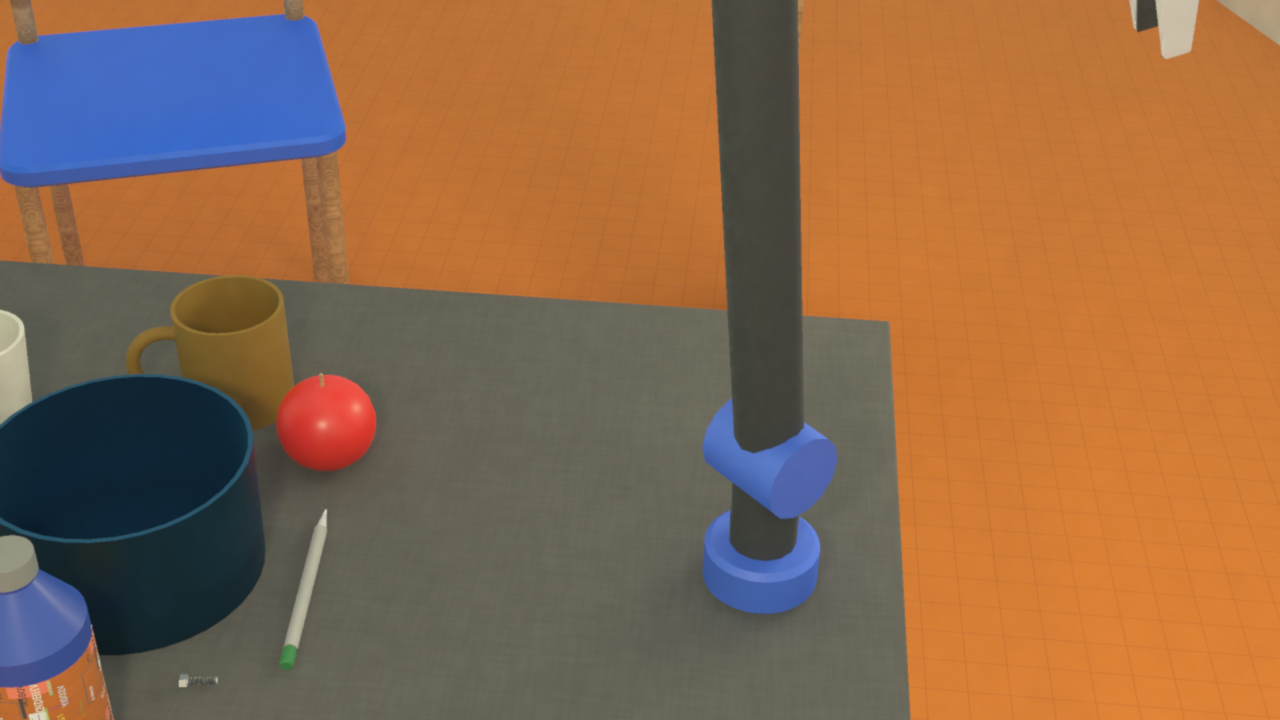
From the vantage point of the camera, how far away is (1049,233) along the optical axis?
9.494ft

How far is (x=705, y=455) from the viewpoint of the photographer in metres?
1.037

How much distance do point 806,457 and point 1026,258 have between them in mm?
1921

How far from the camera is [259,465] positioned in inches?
46.31

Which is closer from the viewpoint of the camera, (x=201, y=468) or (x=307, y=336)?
(x=201, y=468)

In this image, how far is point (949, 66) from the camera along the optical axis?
3.450m

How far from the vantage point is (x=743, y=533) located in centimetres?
104.6

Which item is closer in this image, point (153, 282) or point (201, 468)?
point (201, 468)

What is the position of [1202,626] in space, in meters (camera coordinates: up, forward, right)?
(-0.339, 2.095, 0.716)

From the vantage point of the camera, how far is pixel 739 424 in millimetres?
997

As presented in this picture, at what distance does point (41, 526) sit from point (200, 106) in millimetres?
1210

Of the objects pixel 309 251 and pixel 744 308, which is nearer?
pixel 744 308

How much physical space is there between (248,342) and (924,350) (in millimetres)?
1596

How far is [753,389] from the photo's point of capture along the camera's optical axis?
97.0 cm

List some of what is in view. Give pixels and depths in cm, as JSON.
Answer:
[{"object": "mug", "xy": [233, 355], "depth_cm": 116.8}, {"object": "bolt", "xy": [195, 681], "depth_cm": 99.7}]

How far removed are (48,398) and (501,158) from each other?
204.4cm

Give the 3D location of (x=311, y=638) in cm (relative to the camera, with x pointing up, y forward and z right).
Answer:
(-17.5, 103.6, -20.7)

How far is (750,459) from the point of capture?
3.292 feet
